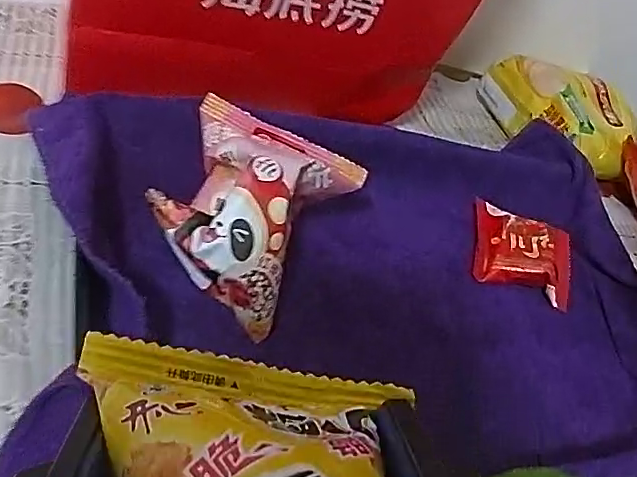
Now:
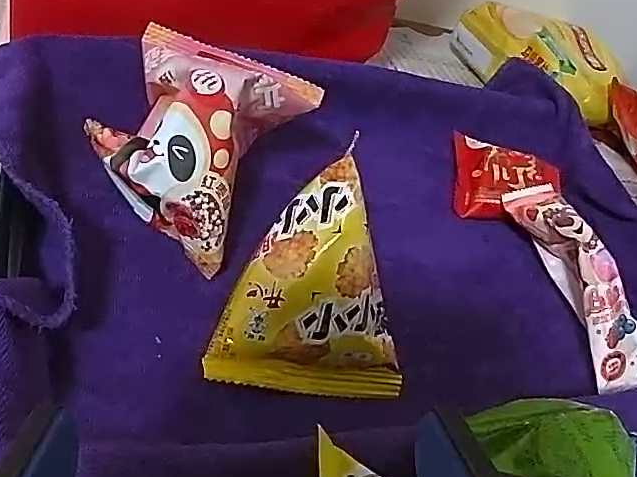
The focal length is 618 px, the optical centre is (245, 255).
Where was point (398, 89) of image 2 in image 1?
[430, 154]
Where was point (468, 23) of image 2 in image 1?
[496, 76]
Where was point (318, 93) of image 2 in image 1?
[362, 174]
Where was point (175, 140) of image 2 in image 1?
[237, 223]
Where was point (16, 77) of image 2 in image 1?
[82, 139]
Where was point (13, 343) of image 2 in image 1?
hidden
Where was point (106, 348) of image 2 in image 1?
hidden
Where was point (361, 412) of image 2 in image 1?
hidden
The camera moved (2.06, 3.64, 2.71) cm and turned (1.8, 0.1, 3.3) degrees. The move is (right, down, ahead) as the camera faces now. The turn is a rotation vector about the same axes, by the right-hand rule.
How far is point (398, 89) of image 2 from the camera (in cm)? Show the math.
Same point in image 1: (430, 154)
Lens distortion: too large to triangulate
Depth by eye ~ 32.0 cm
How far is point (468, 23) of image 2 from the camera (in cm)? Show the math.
Same point in image 1: (496, 76)
Lens distortion: too large to triangulate
Depth by eye ~ 42.9 cm
